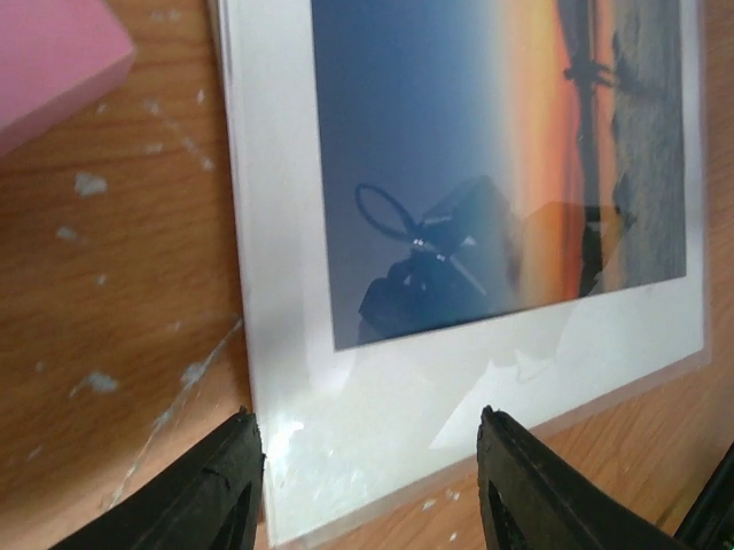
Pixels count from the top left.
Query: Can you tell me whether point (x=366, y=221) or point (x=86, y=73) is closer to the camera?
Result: Of point (x=366, y=221) and point (x=86, y=73), the camera is closer to point (x=86, y=73).
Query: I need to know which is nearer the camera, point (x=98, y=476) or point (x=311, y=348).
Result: Checking point (x=98, y=476) against point (x=311, y=348), the one with less depth is point (x=98, y=476).
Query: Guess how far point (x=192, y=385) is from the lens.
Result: The distance between the lens and point (x=192, y=385) is 11.6 cm.
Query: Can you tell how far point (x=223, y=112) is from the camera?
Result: The image puts point (x=223, y=112) at a depth of 12.0 cm.
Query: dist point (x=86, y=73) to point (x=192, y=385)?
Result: Between point (x=86, y=73) and point (x=192, y=385), the distance is 7.5 cm.
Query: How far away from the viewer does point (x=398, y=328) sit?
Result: Measured from the camera, point (x=398, y=328) is 15.3 cm away.
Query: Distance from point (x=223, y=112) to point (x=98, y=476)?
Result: The 3D distance between point (x=98, y=476) and point (x=223, y=112) comes to 9.5 cm.
